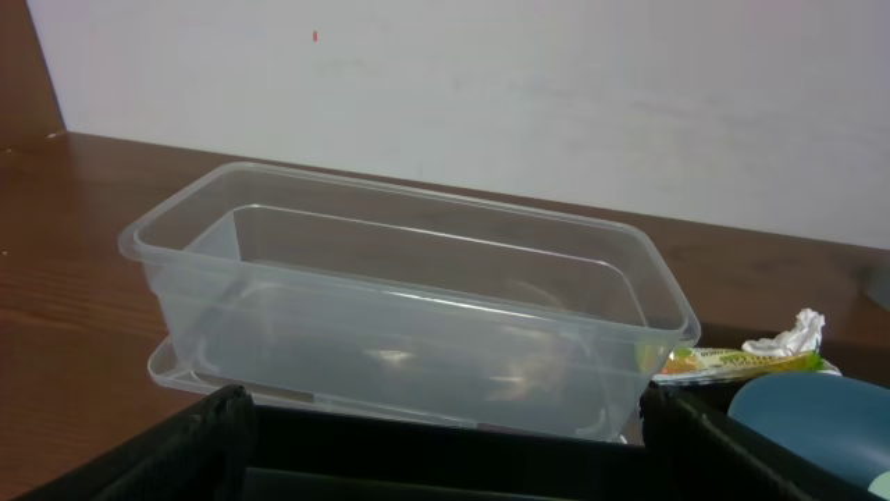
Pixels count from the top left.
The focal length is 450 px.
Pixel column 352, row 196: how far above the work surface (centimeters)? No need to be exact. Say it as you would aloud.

nine centimetres

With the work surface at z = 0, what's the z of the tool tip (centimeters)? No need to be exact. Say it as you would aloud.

seventeen centimetres

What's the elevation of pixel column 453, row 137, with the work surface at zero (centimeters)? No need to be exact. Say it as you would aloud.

seven centimetres

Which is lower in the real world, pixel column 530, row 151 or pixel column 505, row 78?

pixel column 530, row 151

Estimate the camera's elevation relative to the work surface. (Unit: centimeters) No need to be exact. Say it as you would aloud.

twenty-five centimetres

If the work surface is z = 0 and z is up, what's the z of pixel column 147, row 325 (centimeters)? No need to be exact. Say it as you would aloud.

zero centimetres

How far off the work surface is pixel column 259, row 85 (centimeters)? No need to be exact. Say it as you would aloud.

ten centimetres

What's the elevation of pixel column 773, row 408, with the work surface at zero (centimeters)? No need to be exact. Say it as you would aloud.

three centimetres

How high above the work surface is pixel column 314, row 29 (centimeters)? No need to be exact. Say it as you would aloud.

seventeen centimetres

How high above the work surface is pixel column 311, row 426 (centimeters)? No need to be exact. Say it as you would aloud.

four centimetres

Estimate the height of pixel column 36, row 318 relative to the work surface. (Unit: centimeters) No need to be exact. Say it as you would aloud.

zero centimetres

